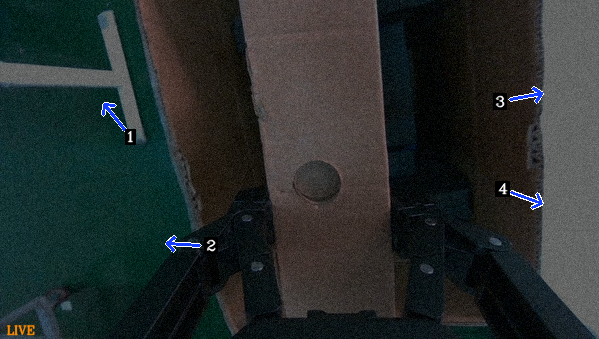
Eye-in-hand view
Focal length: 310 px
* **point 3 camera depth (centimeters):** 21.1
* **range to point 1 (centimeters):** 129.8
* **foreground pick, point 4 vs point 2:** point 4
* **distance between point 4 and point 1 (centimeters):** 150.8
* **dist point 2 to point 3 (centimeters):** 154.6
